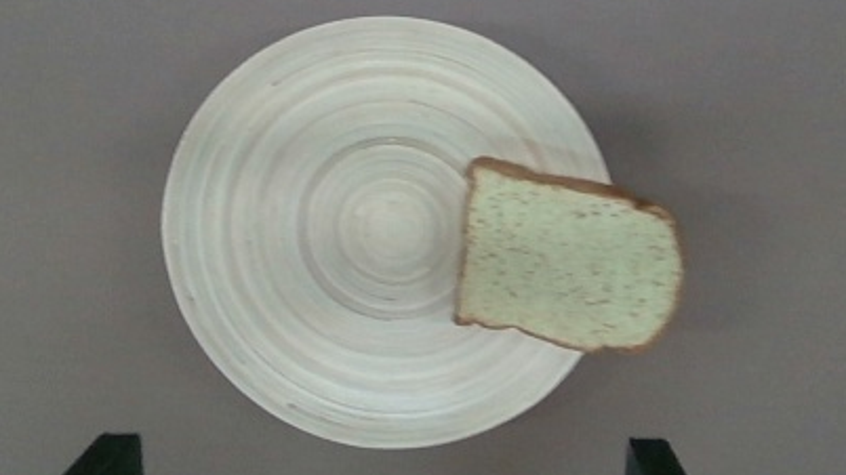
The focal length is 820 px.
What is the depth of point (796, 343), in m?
0.586
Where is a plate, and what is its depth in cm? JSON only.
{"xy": [314, 200], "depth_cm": 56.0}
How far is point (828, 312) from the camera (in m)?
0.579
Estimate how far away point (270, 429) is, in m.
0.615
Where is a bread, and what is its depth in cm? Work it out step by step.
Location: (571, 261)
Edge pixels: (465, 239), (679, 286)
Apparent span = sqrt((679 - 465)**2 + (286 - 239)**2) = 219 px
Actual span ~ 13.8 cm
Depth = focal length * actual span / apparent span = 820 * 13.8 / 219 = 51.7 cm
